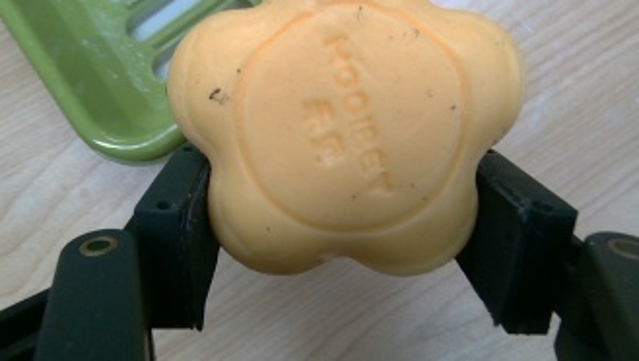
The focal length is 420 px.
### From the dish at pixel (100, 37), how far is the orange flower-shaped soap at pixel (344, 113)? No need to be exact.
127 millimeters

### Work out how far the dish at pixel (100, 37) is from the camera's viewpoint. No need to be exact.
It's roughly 145 millimeters from the lens.

### I'd like the distance from the camera to pixel (57, 131). No need to be exact.
Estimated at 156 millimeters.

### how far pixel (201, 231) from pixel (488, 274)
No need to be exact.
That's roughly 52 millimeters.

### Give an estimate of the distance between pixel (638, 22) and pixel (535, 150). No need to be exact.
Around 58 millimeters, point to point.

### Please verify whether the lens is less than 100 millimeters from the orange flower-shaped soap at pixel (344, 113). Yes or no?
yes

### Say which is nearer to the lens: pixel (638, 22) or pixel (488, 274).
The closer one is pixel (488, 274).

### Between pixel (201, 231) and pixel (535, 150), which is nearer the lens?
Pixel (201, 231) is closer.

